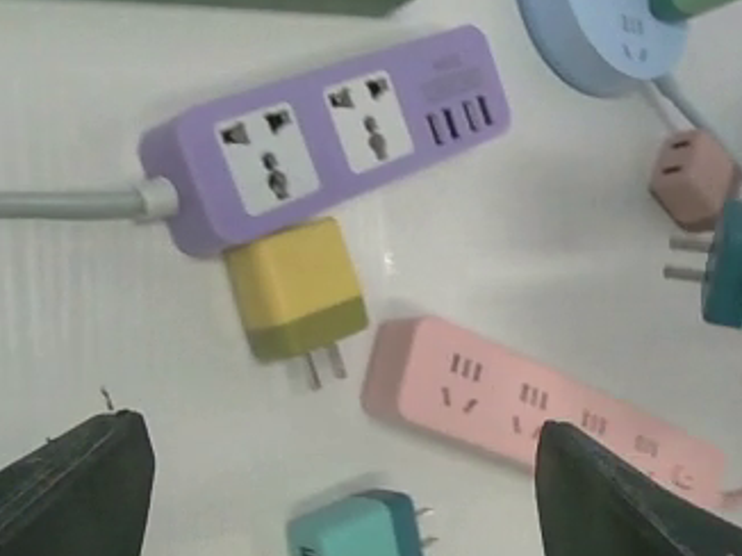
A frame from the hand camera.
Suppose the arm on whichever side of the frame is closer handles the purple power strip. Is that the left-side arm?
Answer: yes
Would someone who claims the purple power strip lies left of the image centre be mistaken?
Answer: no
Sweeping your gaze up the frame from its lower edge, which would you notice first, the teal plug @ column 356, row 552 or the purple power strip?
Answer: the teal plug
